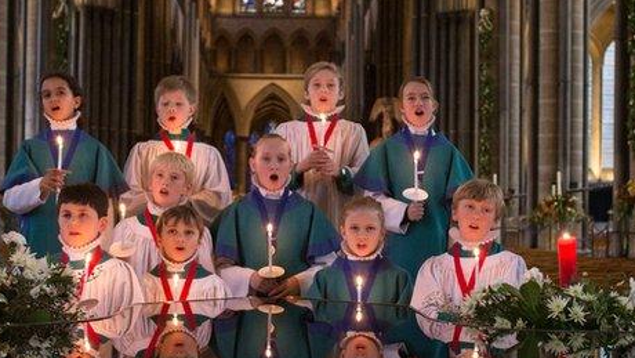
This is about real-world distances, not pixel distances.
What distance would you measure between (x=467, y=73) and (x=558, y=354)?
22.3 m

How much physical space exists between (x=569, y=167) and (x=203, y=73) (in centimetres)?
3754

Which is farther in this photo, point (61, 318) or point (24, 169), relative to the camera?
point (24, 169)

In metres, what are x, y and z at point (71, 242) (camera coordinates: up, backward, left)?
(-0.25, -4.66, 0.99)

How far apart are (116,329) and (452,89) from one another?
2213 centimetres

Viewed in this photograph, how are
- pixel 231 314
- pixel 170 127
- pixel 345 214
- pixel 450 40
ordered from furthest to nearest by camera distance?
pixel 450 40 > pixel 170 127 > pixel 345 214 > pixel 231 314

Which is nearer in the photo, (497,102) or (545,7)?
(545,7)

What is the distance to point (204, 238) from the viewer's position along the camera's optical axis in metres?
5.73

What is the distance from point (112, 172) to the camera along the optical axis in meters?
7.15

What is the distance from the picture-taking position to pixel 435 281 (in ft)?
16.2

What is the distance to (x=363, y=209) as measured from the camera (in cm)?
507

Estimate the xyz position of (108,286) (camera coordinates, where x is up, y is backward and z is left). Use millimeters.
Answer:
(-430, -4646, 835)

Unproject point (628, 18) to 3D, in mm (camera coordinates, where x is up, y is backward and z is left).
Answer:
(1854, -13497, -3601)

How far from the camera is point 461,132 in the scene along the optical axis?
24.4 m

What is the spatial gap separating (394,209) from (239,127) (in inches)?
2056

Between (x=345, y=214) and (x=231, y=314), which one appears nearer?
(x=231, y=314)

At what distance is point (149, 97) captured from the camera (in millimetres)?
31736

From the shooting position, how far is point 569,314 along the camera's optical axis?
3.62 meters

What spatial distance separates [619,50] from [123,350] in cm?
1141

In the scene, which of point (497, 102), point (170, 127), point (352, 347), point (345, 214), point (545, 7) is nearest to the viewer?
point (352, 347)

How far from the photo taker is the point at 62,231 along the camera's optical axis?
15.4ft

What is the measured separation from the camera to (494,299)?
3829 mm

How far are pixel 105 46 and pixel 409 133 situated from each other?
66.5 feet
